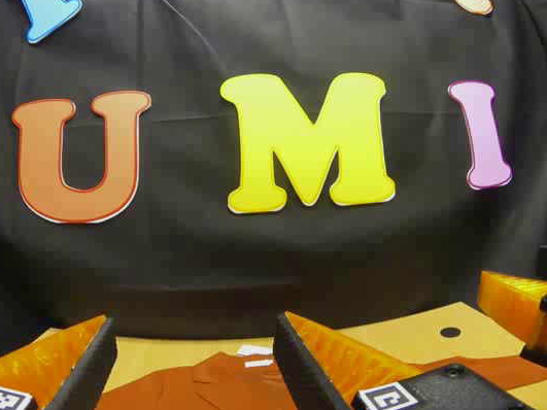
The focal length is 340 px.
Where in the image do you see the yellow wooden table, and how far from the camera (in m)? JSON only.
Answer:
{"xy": [418, 337], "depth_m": 0.621}

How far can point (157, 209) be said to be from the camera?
0.610 m

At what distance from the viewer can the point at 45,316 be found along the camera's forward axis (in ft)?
2.022

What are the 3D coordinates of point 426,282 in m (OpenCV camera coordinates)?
(0.376, 0.210, 0.712)

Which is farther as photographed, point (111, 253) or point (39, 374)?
point (111, 253)

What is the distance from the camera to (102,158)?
58.2 cm

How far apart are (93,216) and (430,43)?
90.2cm

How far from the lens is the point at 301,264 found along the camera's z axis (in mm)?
668

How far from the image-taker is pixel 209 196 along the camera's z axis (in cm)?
62.2

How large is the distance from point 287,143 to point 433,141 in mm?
339

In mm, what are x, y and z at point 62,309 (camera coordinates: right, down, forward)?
(-476, 293, 621)

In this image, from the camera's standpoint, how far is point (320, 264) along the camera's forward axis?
0.675 m

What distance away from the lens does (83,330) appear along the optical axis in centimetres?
11.4

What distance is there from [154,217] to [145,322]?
28.7cm

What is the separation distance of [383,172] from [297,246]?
24.7cm

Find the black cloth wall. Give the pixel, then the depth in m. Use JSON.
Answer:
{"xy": [264, 249], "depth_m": 0.648}

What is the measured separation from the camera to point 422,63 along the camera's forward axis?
0.663m

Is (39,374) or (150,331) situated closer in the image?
(39,374)

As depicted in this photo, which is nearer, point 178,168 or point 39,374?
point 39,374
